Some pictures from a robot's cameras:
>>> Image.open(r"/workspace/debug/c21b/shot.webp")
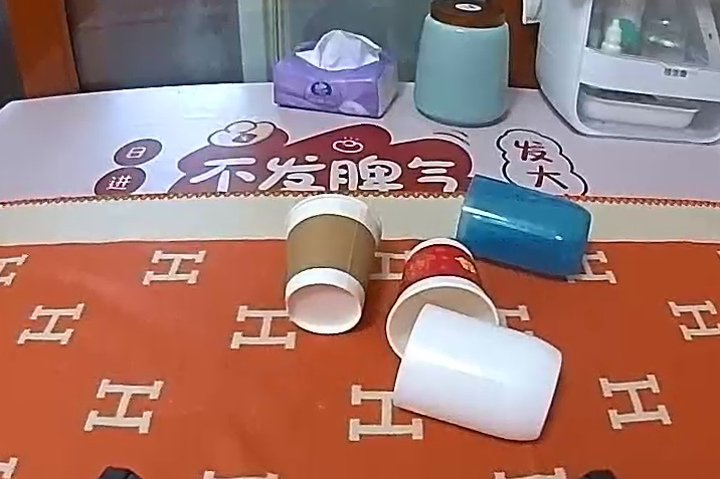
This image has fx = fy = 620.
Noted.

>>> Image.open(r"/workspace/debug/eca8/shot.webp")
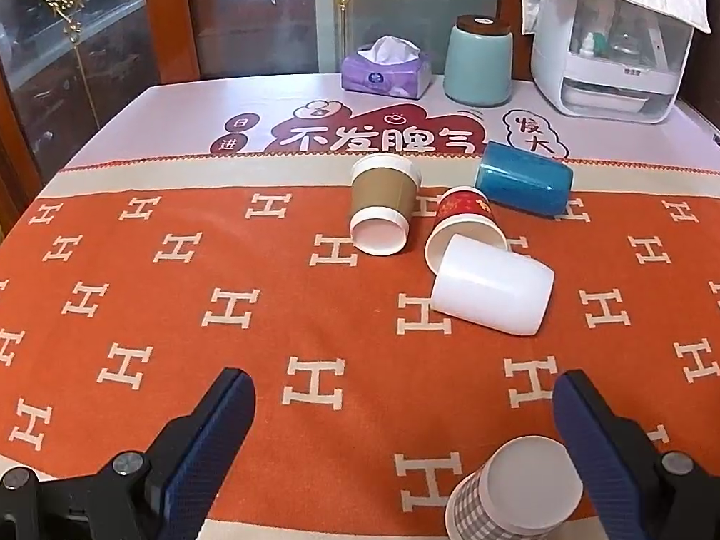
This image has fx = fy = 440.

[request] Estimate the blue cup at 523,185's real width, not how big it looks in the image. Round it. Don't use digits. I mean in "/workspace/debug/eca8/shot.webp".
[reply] Seven centimetres
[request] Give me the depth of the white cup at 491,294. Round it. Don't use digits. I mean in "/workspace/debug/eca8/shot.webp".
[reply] Thirty-four centimetres
